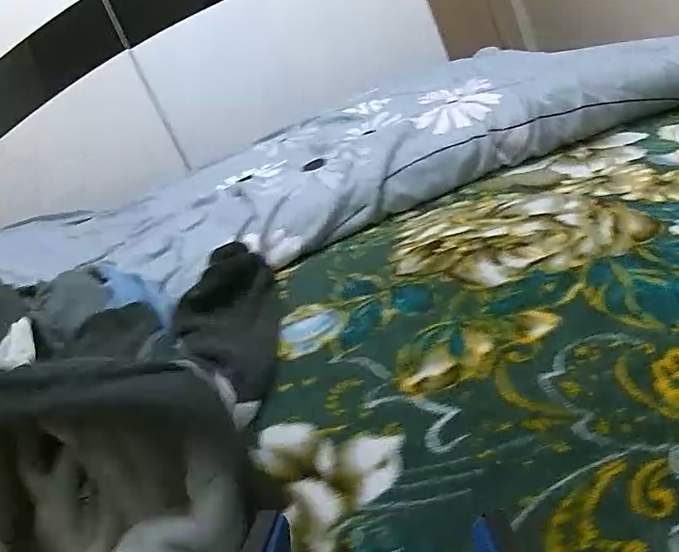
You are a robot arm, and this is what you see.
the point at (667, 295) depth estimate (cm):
26
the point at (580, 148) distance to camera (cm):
54
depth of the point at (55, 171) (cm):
166
